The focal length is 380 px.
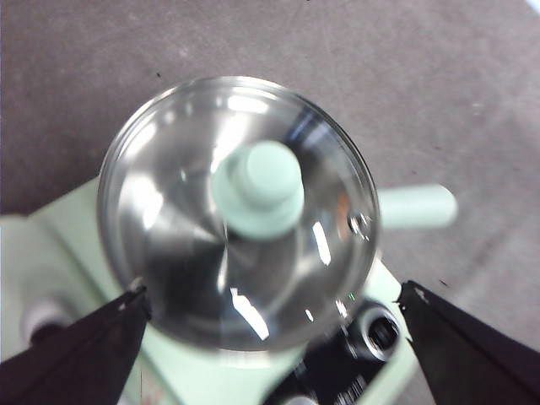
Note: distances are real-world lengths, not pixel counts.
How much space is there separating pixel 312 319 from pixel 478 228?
31.8 cm

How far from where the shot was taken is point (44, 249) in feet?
0.741

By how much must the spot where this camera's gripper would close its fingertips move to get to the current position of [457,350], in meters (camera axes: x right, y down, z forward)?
(0.041, 0.005, -0.034)

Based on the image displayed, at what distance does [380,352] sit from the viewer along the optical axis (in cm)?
27.8

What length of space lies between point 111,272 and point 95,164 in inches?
7.52

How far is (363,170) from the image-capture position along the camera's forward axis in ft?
0.776

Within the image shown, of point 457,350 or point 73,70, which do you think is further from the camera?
point 73,70

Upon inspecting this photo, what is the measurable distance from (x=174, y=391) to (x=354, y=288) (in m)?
0.132

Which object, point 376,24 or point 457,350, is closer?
point 457,350

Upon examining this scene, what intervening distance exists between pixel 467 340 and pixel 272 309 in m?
0.119

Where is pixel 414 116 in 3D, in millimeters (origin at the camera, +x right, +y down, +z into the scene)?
(168, -104, 466)

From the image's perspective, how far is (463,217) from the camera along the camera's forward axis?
0.435 meters

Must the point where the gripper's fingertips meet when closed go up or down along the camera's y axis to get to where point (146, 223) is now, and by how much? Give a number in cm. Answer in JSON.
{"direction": "up", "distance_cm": 1.9}

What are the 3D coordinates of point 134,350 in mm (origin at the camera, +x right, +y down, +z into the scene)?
(-41, 43, 112)

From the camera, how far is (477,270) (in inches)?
16.33

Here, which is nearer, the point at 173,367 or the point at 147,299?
the point at 147,299

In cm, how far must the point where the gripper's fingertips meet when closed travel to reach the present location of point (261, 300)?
7.2

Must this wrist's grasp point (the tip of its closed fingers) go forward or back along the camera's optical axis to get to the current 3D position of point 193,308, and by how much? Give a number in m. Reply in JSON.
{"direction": "forward", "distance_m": 0.061}

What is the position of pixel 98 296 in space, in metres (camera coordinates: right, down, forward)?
(-0.110, 0.058, 0.238)

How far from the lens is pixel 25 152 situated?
0.327m

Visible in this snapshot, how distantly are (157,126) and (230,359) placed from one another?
0.127 m

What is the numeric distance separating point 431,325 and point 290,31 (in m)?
0.428

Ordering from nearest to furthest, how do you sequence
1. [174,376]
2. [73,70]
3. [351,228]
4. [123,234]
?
[123,234] → [351,228] → [174,376] → [73,70]

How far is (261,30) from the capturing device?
444 mm

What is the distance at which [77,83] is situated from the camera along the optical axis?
361mm

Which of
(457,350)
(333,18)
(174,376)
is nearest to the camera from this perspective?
(457,350)

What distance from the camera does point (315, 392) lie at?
26.9 centimetres
